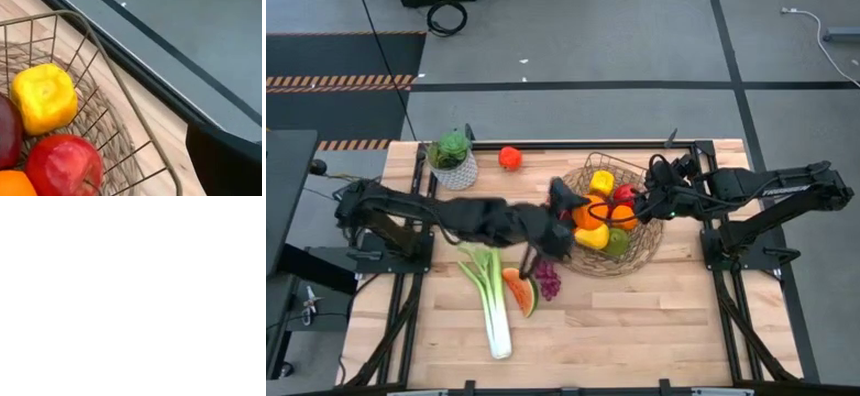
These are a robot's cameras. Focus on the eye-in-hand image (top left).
Please identify which of the surface at (80,17) and the surface at (42,59) is nearest the camera. Answer in a sentence. Answer: When the surface at (80,17) and the surface at (42,59) are compared by distance to the camera, the closer is the surface at (80,17).
how far away is the surface at (208,101) from the camera in this shot
Answer in a sentence. Answer: The range from the camera to the surface at (208,101) is 161.7 cm.
What is the direct line distance between the yellow block @ (42,97) and the surface at (42,59)? Answer in a sentence. Answer: The straight-line distance between the yellow block @ (42,97) and the surface at (42,59) is 13.0 cm.
